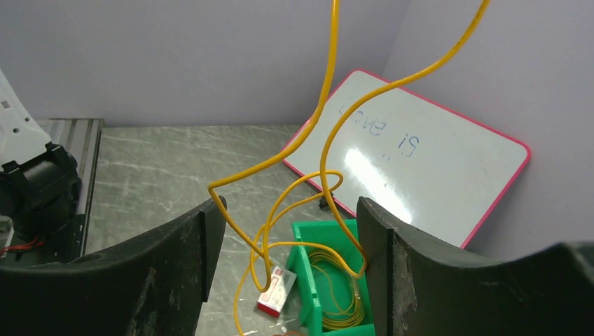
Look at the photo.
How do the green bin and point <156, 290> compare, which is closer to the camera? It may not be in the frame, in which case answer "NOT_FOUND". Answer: Point <156, 290>
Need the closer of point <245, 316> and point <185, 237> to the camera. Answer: Point <185, 237>
